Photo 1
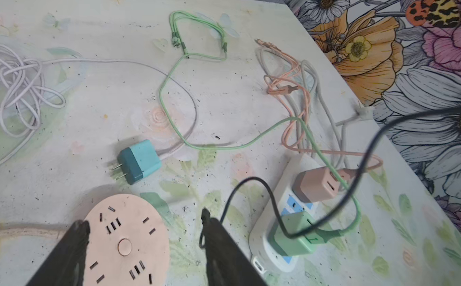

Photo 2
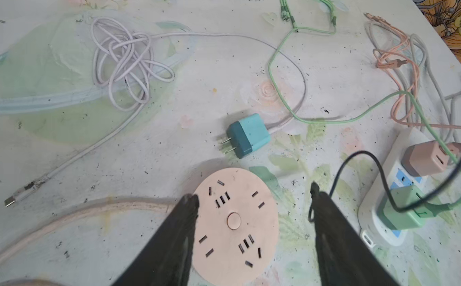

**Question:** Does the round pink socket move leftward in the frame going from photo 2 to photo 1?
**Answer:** Yes.

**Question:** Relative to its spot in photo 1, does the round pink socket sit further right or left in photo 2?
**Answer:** Right.

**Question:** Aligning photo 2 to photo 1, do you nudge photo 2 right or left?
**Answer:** Left.

